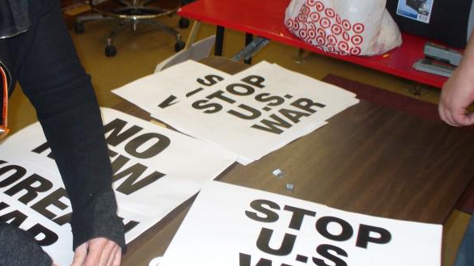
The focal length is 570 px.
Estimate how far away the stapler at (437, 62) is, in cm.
151.4
